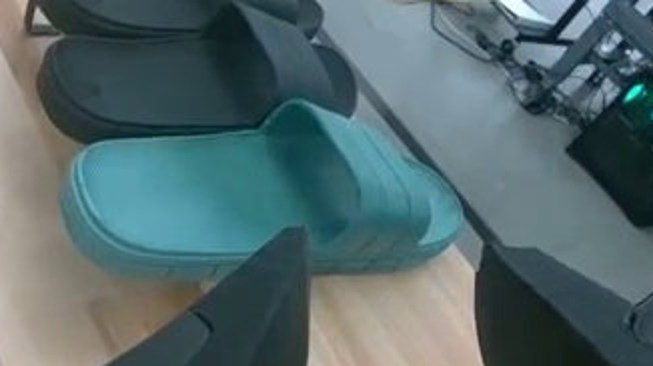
| true distance point column 87, row 59 to point column 35, row 341 | 16 centimetres |
| Distance (point column 519, row 19, point column 469, row 13) | 26 centimetres |
| point column 35, row 341 depth value | 34 centimetres |
